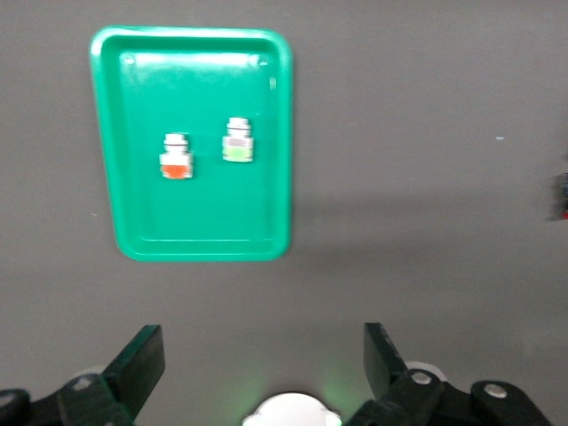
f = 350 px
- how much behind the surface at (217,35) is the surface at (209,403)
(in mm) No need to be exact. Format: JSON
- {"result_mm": 214}
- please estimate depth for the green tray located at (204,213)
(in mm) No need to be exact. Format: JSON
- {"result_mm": 548}
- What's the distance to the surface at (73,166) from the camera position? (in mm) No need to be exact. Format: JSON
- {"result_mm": 519}
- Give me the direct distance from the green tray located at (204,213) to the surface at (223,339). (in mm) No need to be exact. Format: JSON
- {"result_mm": 240}
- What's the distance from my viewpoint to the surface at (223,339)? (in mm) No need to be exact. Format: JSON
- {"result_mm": 623}
